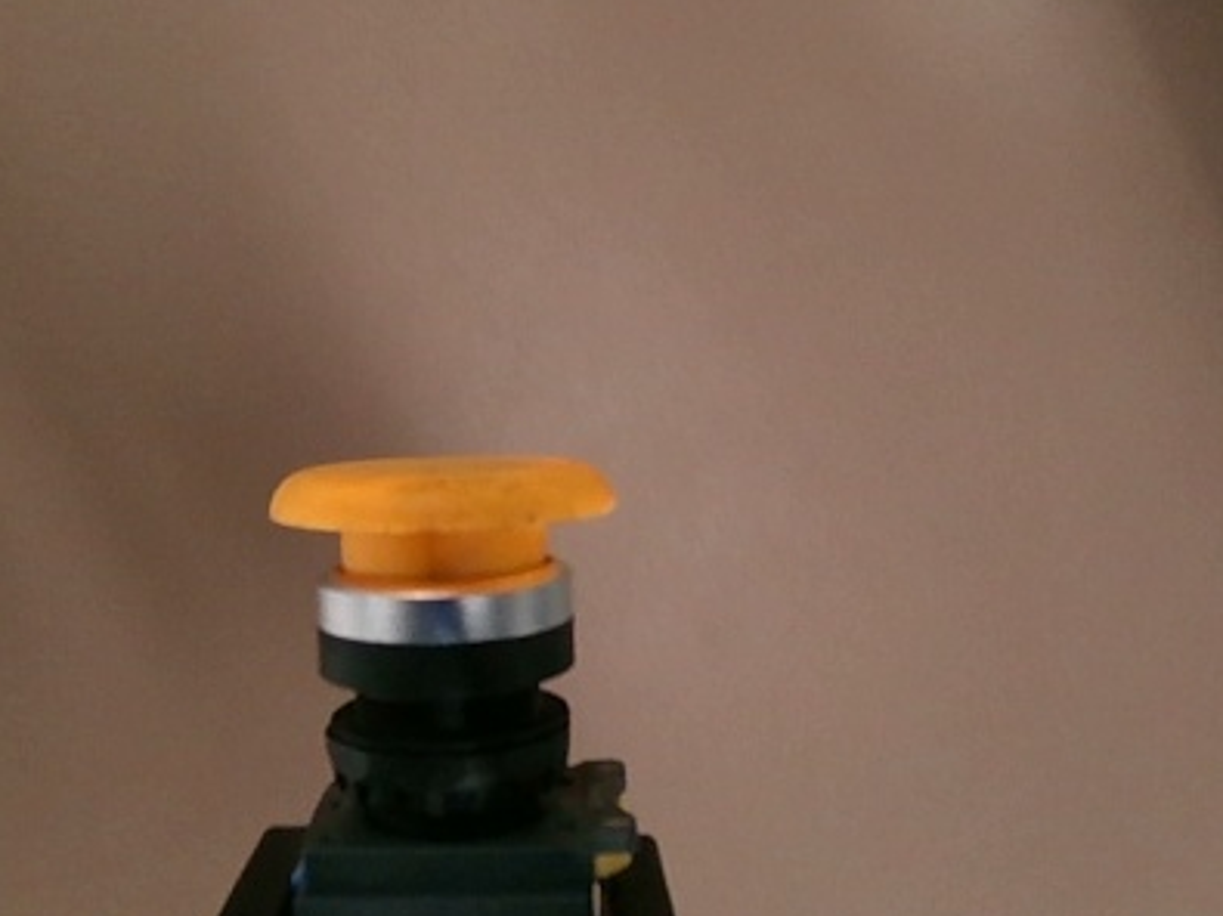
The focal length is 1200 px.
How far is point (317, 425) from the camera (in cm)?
41.0
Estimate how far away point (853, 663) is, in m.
0.431
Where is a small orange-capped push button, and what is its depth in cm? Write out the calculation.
Position in the image: (453, 518)
Edges: (277, 522), (561, 522)
Apparent size = 561 - 277 = 284 px
Actual size ≈ 3.2 cm
Depth = focal length * actual size / apparent size = 1200 * 3.2 / 284 = 13.5 cm
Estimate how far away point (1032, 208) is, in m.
0.423
